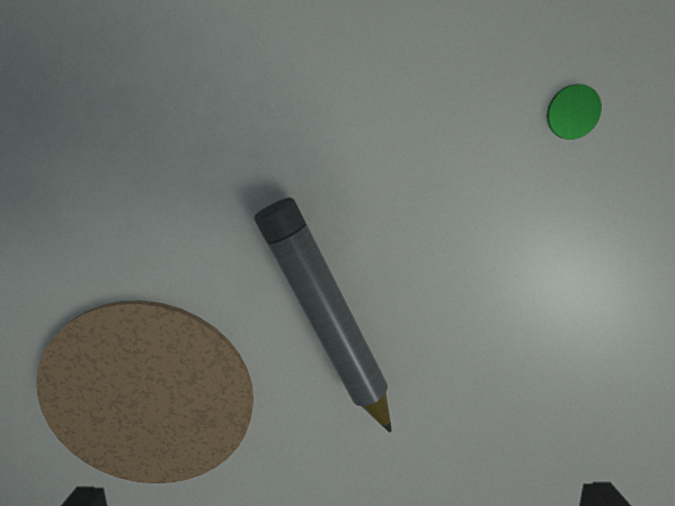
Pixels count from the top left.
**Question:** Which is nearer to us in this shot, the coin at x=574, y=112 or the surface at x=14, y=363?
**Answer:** the coin at x=574, y=112

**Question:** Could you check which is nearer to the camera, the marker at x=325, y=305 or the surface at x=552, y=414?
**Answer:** the marker at x=325, y=305

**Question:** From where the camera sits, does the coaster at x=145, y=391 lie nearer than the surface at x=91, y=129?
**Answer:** no

